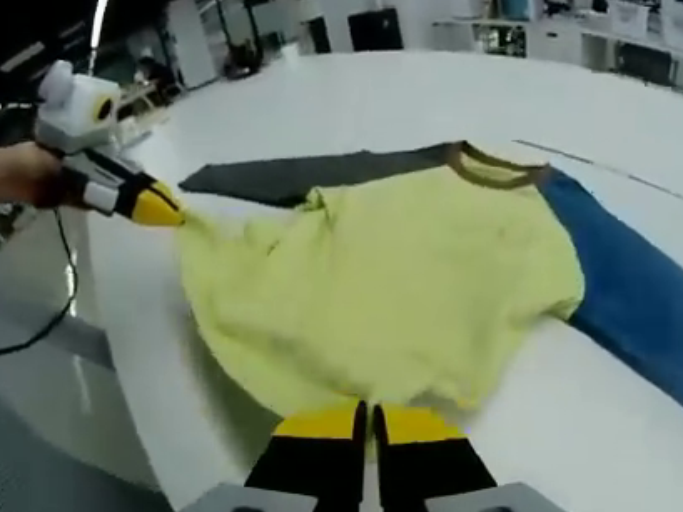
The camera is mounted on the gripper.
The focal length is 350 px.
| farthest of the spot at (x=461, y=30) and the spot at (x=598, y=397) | the spot at (x=461, y=30) |
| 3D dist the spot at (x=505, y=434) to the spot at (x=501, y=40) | 3.506 m |
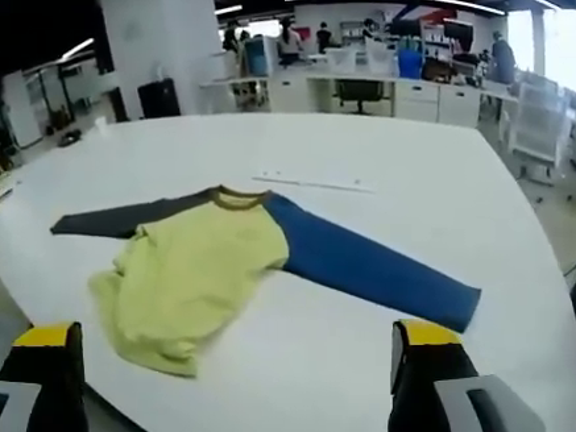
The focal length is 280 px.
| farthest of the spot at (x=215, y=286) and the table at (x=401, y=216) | the table at (x=401, y=216) |
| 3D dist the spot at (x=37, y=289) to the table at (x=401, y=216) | 0.745 m |
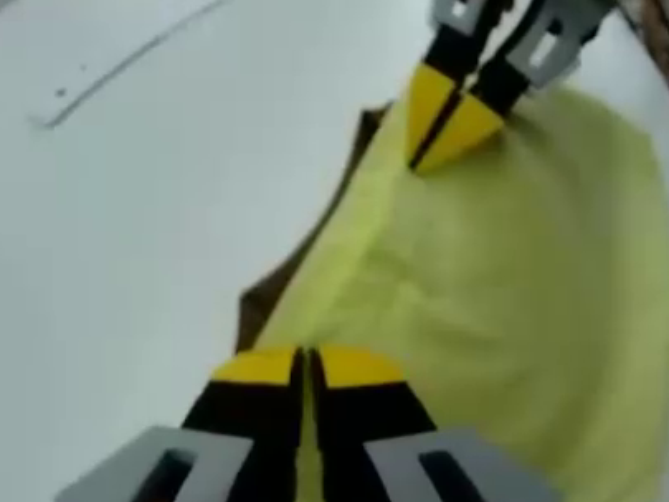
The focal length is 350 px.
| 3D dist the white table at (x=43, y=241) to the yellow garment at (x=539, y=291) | 0.250 m |
